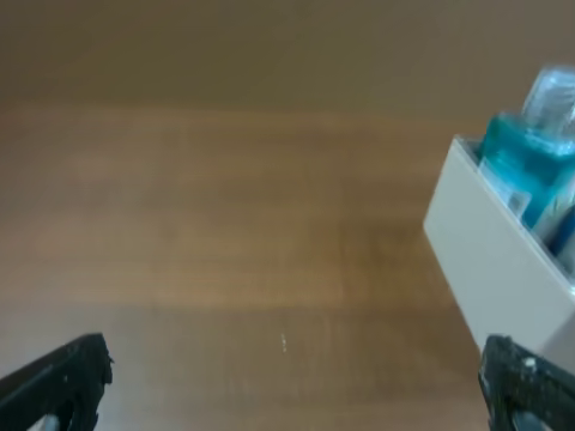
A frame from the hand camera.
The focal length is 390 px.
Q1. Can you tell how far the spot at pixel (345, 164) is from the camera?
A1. 0.494 meters

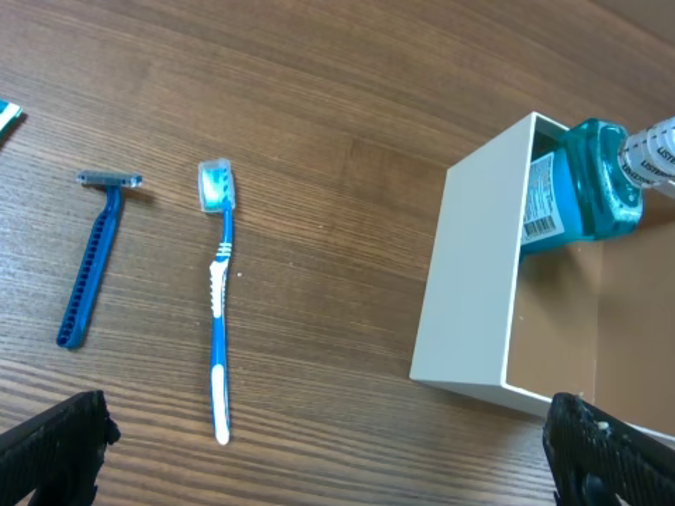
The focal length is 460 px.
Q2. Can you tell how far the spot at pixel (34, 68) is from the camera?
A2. 0.298 meters

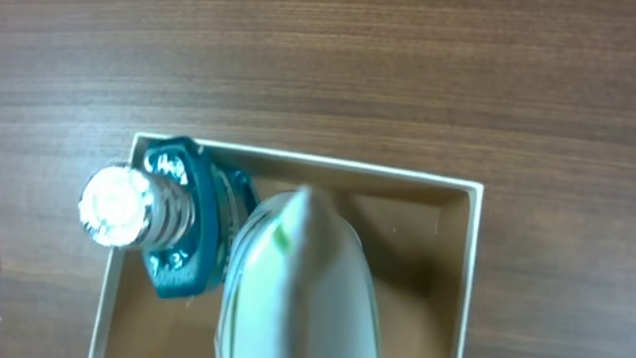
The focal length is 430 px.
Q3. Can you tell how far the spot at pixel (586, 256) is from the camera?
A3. 0.300 meters

